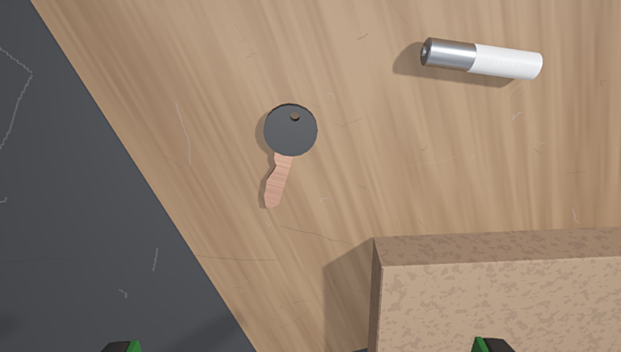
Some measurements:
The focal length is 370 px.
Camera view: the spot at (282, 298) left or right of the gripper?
left
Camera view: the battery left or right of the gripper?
right
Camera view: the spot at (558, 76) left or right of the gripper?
right
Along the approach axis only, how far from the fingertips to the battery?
about 6.6 centimetres
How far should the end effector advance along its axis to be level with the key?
about 7.2 centimetres
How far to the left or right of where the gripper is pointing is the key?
0.8 centimetres left
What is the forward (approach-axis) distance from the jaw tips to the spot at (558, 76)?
about 7.7 centimetres
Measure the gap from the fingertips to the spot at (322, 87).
about 9.7 centimetres
